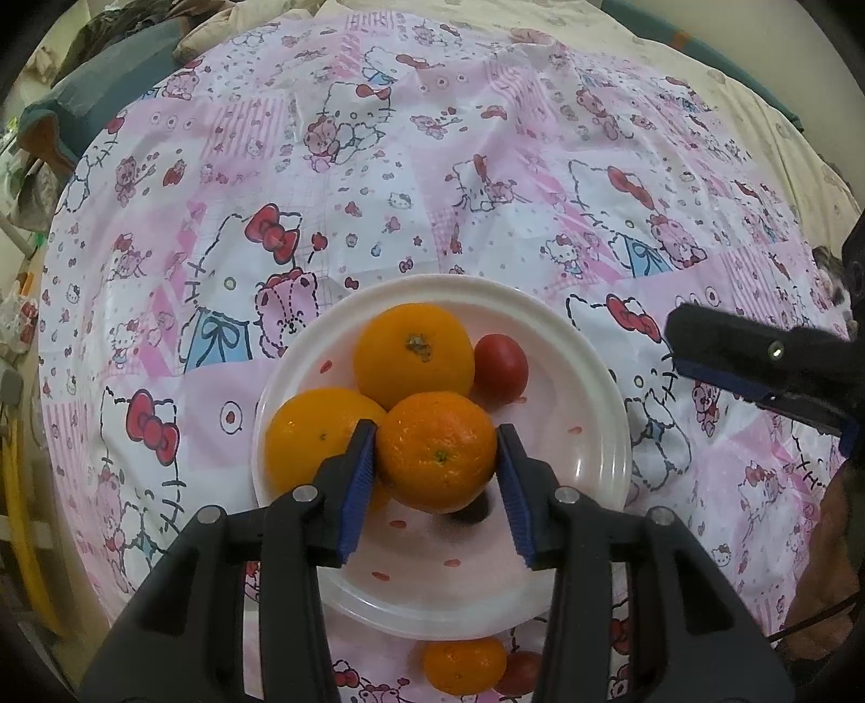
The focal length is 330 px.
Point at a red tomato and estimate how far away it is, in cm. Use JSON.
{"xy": [501, 368], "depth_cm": 17.5}
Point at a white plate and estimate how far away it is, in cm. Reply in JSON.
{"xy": [589, 390], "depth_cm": 17.6}
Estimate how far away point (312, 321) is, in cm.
19.1
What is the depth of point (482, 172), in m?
0.24
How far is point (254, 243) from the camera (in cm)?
20.5
